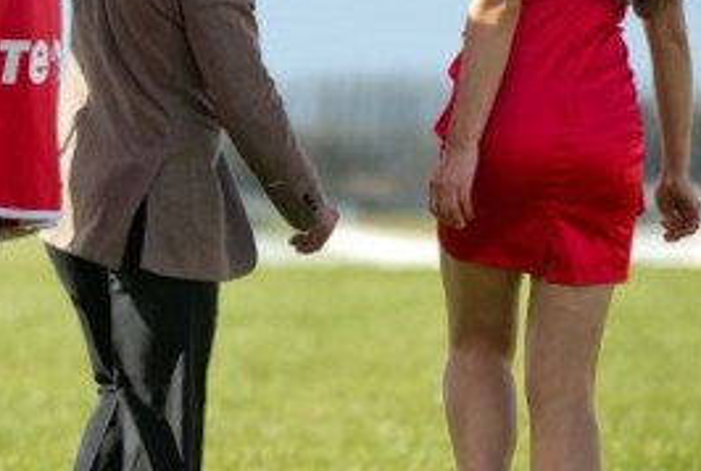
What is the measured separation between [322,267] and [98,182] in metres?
55.0

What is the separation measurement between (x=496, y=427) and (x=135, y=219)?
1.13 meters

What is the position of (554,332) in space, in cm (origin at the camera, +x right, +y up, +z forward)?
(51, -24, 1171)

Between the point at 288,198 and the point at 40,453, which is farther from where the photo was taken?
the point at 40,453

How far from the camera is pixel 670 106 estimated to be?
476 inches

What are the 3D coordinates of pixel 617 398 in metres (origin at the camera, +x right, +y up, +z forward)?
(1.69, -1.03, 29.62)

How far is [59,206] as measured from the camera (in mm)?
11029

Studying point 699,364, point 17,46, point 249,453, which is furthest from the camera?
point 699,364

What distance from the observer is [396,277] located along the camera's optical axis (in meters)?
59.8

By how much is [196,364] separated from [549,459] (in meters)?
0.94

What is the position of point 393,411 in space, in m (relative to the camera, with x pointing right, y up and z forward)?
(0.27, -1.10, 29.24)

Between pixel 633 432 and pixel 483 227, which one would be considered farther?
pixel 633 432

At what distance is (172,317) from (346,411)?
17.4 m

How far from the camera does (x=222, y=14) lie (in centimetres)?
1165

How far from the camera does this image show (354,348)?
39.6 meters

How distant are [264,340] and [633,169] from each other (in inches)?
1178

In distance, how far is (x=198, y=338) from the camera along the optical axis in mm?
11984

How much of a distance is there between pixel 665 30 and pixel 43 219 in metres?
1.82

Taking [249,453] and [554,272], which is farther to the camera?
[249,453]

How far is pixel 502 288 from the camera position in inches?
473

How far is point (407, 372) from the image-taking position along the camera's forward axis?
116ft

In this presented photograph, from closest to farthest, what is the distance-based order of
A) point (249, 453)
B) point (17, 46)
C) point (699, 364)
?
point (17, 46)
point (249, 453)
point (699, 364)

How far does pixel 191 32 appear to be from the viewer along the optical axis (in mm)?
11713
